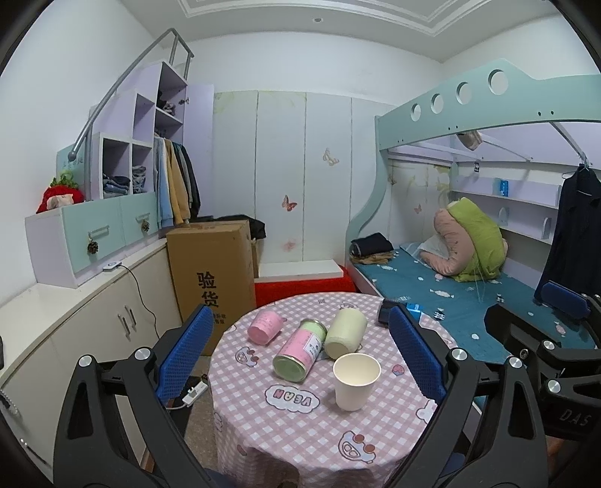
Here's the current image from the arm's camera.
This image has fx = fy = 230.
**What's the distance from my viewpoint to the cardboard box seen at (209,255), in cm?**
116.7 cm.

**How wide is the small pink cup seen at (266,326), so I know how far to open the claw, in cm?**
6.2 cm.

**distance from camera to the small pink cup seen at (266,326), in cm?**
49.3 cm.

